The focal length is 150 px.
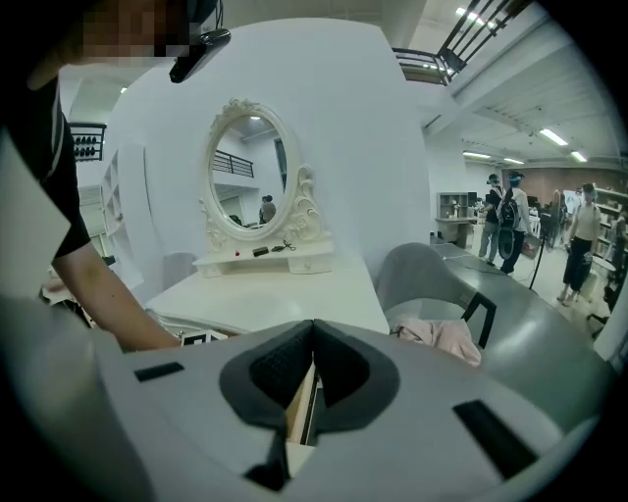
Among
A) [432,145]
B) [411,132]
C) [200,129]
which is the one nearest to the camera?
[411,132]

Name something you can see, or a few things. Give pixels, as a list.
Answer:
- oval mirror (251,172)

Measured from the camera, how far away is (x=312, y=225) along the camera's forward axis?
623 mm

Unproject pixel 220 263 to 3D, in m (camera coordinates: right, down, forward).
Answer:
(-0.448, 0.070, 0.645)

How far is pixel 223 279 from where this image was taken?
63.9 cm

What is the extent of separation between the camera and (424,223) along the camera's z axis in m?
0.575

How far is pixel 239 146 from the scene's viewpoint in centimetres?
60.0

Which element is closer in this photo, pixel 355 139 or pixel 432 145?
pixel 355 139

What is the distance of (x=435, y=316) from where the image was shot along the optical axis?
0.528m

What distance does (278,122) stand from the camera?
506 millimetres

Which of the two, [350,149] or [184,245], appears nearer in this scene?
[350,149]

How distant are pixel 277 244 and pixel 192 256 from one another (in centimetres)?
69.0

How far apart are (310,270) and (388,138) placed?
0.629 meters

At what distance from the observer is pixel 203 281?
0.649 m

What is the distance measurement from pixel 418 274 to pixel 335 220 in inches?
17.65

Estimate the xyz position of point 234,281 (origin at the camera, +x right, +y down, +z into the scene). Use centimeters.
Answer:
(-35.1, 14.7, 60.2)

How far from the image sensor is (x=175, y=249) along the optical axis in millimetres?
881

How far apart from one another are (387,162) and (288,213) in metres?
0.467
